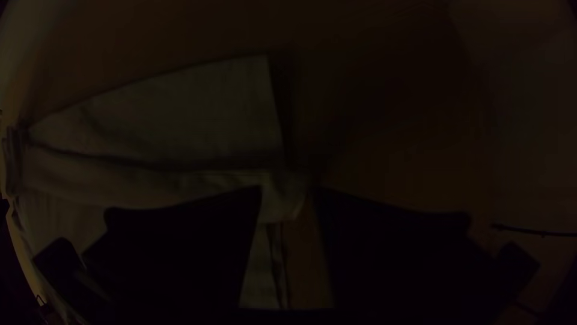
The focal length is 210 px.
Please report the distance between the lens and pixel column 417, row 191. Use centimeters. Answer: approx. 16.3 cm
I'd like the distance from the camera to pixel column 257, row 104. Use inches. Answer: approx. 6.2 in
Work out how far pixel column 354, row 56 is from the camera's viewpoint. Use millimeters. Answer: approx. 174 mm
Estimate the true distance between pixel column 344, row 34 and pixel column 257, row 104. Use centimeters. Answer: approx. 10.9 cm
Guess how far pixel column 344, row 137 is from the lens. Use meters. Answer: approx. 0.163 m
